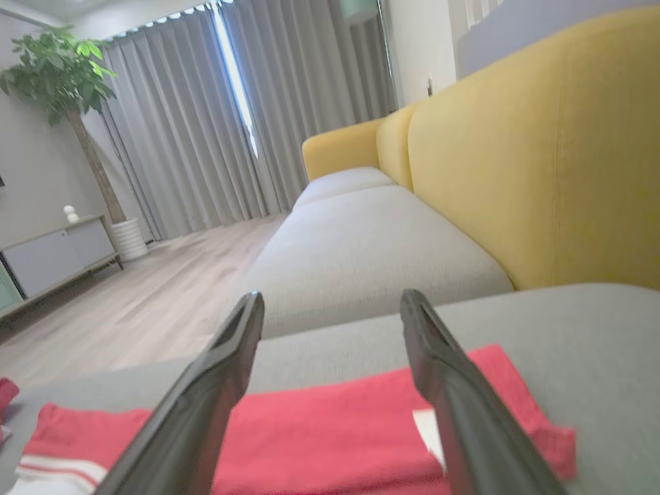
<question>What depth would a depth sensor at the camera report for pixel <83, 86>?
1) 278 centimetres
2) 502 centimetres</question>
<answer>1) 278 centimetres</answer>
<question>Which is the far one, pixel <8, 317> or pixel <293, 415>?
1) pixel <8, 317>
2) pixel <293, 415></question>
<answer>1) pixel <8, 317></answer>
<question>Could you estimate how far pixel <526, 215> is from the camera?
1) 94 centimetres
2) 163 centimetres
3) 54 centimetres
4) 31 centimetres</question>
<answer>3) 54 centimetres</answer>
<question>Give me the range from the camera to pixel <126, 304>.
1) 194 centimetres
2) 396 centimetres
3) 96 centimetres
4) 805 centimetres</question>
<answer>1) 194 centimetres</answer>
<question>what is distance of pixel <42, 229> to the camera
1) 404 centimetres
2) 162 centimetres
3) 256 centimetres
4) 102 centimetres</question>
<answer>3) 256 centimetres</answer>
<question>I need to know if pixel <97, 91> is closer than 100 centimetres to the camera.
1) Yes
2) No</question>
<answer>2) No</answer>
